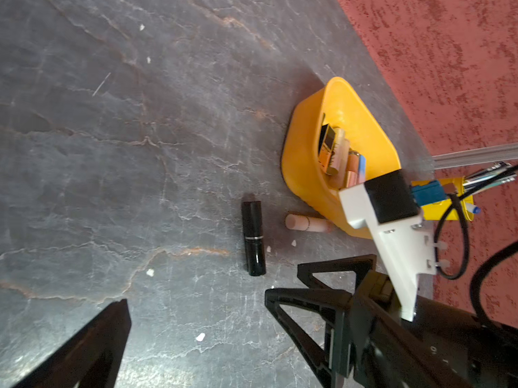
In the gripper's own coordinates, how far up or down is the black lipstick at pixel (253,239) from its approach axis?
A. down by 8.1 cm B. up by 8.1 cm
A. down by 8.1 cm
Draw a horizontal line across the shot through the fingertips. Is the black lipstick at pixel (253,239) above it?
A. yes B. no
A. yes
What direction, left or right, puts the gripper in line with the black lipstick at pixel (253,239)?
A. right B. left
A. right
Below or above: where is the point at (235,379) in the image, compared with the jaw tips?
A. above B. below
B. below
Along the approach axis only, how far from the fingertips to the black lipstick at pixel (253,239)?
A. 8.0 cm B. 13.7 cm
B. 13.7 cm
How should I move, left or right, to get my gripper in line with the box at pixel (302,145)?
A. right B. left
A. right
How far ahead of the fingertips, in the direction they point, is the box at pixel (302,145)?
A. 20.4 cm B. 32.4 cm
A. 20.4 cm
